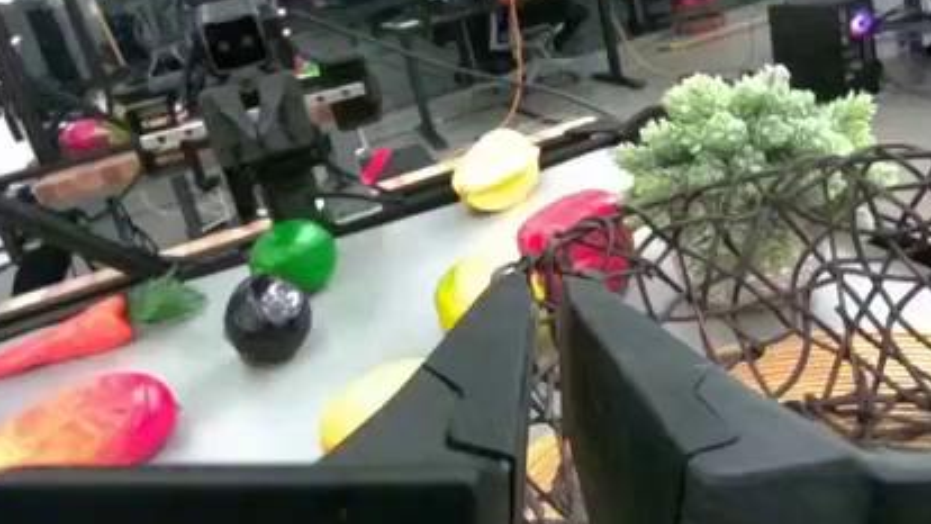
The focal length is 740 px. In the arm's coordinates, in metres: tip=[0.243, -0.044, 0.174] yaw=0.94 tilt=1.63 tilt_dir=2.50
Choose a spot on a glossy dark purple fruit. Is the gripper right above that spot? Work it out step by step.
Glossy dark purple fruit: at (268, 306)
Where the gripper would land: below the image
Error right in the image ≈ -0.202 m
Error up in the image ≈ 0.369 m
Image right, in the arm's axes = (cos(yaw), sin(yaw)) = (cos(0.94), sin(0.94)) = (0.590, 0.808)
Image up, in the arm's axes = (-sin(yaw), cos(yaw)) = (-0.808, 0.590)
Move = error right * image right + error up * image up = -0.202 * (0.590, 0.808) + 0.369 * (-0.808, 0.590) = (-0.417, 0.054) m
New position = tip + move = (0.243, -0.044) + (-0.417, 0.054) = (-0.174, 0.010) m
Length of the move = sqrt((-0.417)^2 + 0.054^2) = 0.420 m
Lined up (within 0.02 m)? 0.420 >= 0.02, so no
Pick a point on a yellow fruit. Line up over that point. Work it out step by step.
Yellow fruit: at (342, 410)
Where the gripper would land: below the image
Error right in the image ≈ -0.114 m
Error up in the image ≈ 0.212 m
Image right, in the arm's axes = (cos(yaw), sin(yaw)) = (cos(0.94), sin(0.94)) = (0.590, 0.808)
Image up, in the arm's axes = (-sin(yaw), cos(yaw)) = (-0.808, 0.590)
Move = error right * image right + error up * image up = -0.114 * (0.590, 0.808) + 0.212 * (-0.808, 0.590) = (-0.239, 0.033) m
New position = tip + move = (0.243, -0.044) + (-0.239, 0.033) = (0.004, -0.011) m
Length of the move = sqrt((-0.239)^2 + 0.033^2) = 0.241 m
Lined up before the move (within 0.02 m)? 0.241 >= 0.02, so no
